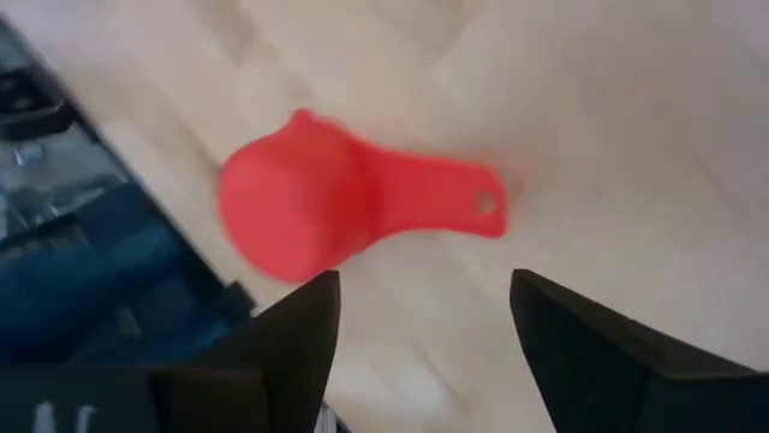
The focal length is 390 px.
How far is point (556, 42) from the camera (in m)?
0.123
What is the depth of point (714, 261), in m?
0.126
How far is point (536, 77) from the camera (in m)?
0.131
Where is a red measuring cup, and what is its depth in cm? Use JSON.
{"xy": [315, 213], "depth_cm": 16.2}
